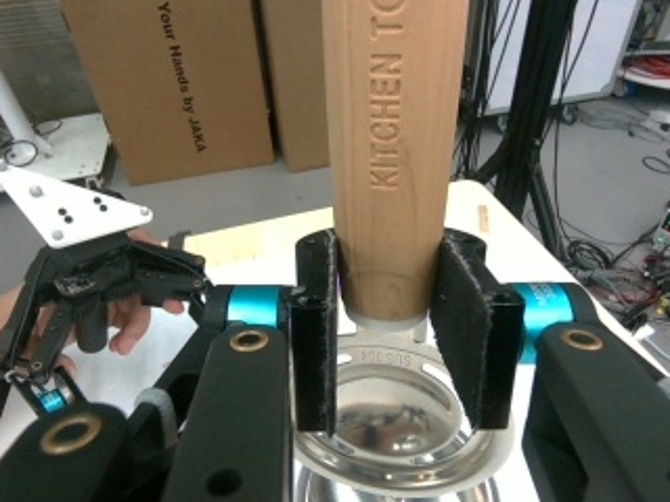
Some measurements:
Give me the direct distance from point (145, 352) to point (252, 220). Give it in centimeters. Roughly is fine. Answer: 132
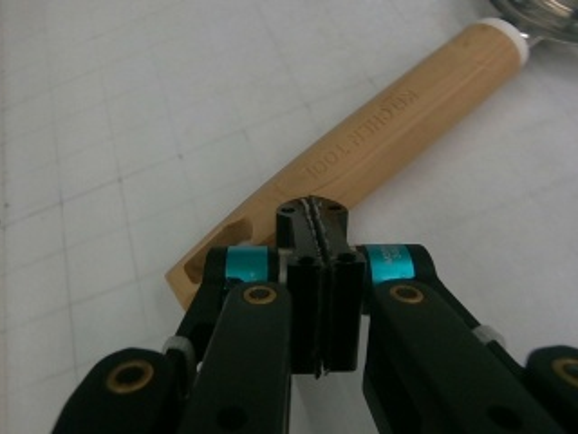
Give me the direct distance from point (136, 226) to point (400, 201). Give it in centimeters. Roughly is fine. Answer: 8
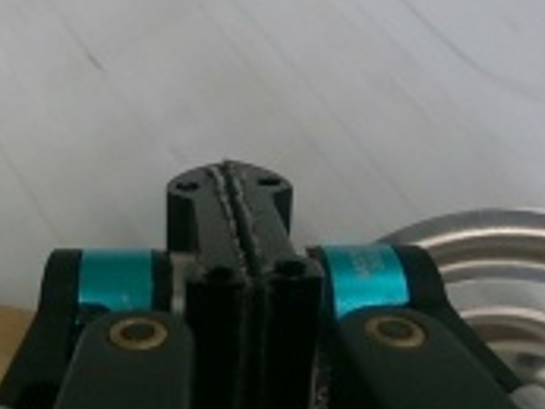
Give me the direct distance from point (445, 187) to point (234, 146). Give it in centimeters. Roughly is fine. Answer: 4
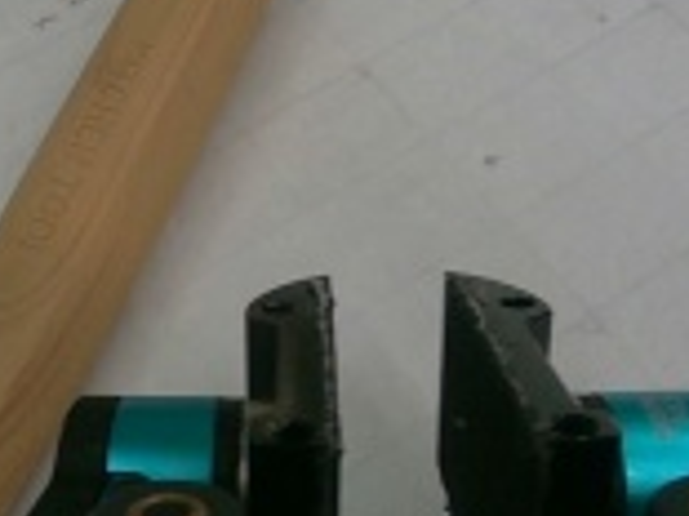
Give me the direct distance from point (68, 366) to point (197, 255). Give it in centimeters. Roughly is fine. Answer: 3
